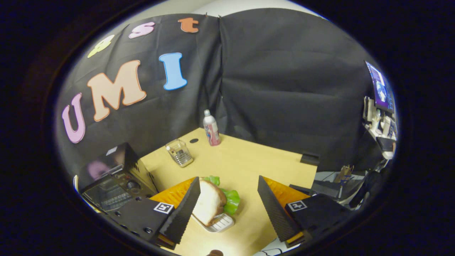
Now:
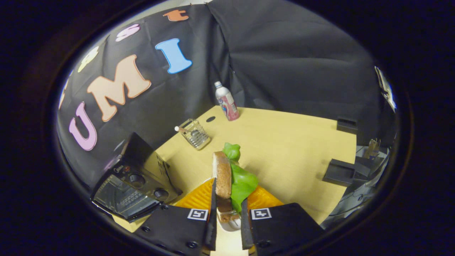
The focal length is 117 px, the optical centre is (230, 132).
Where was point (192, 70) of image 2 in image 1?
[186, 90]
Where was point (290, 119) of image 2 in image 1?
[263, 150]
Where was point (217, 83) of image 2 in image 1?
[206, 111]
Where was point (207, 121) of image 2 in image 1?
[190, 141]
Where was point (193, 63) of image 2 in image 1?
[188, 83]
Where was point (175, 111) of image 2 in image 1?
[162, 126]
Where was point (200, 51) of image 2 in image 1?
[197, 71]
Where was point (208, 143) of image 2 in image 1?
[191, 162]
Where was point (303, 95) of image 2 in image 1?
[280, 126]
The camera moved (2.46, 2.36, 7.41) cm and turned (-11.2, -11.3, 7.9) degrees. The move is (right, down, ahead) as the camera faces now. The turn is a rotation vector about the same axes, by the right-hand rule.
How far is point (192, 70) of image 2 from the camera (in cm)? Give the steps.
In image 1: (186, 90)
Lens distortion: too large to triangulate
Depth by eye: about 65.0 cm
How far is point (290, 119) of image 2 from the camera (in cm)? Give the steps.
In image 1: (263, 150)
Lens distortion: too large to triangulate
Depth by eye: about 37.4 cm
